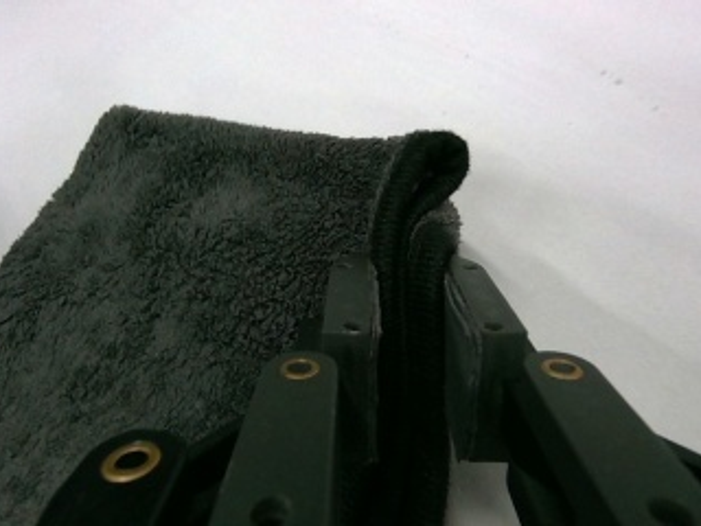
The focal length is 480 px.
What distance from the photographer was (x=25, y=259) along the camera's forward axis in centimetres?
15.7

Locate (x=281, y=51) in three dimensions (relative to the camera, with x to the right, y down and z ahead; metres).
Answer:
(-0.029, -0.090, 0.203)

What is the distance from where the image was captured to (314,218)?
126 millimetres

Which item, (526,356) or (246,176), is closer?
(526,356)

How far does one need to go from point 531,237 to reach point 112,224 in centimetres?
12.9

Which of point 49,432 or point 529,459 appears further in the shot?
point 49,432

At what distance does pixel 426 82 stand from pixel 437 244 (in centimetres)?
9.5

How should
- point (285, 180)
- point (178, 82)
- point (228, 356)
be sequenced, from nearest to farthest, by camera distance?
point (228, 356)
point (285, 180)
point (178, 82)

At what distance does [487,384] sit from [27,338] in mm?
131

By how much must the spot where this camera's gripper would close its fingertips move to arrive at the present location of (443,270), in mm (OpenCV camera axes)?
(7, -5, -16)

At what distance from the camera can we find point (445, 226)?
0.099 metres

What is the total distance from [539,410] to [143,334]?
0.104 metres

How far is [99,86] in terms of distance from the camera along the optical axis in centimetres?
23.0

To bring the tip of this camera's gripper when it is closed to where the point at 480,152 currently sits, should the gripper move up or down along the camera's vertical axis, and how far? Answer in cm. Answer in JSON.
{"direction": "up", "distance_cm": 4.1}

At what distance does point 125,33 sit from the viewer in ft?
0.818

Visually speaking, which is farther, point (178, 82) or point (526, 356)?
point (178, 82)

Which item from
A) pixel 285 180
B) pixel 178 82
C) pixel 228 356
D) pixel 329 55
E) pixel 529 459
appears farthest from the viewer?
pixel 178 82

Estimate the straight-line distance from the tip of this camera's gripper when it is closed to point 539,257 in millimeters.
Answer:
41

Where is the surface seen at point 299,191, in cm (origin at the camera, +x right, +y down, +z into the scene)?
(-1.4, -2.0, 13.3)

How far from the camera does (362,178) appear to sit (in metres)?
0.123

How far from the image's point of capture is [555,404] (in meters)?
0.060

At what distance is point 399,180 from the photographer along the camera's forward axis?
0.328 feet

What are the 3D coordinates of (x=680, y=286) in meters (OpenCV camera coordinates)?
(0.079, 0.006, 0.111)

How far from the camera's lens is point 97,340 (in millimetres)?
131

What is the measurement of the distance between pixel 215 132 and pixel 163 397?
87mm

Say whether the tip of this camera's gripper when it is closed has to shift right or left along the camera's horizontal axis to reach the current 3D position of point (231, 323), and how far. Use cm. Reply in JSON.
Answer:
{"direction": "left", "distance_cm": 4.1}

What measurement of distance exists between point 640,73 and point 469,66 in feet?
0.177
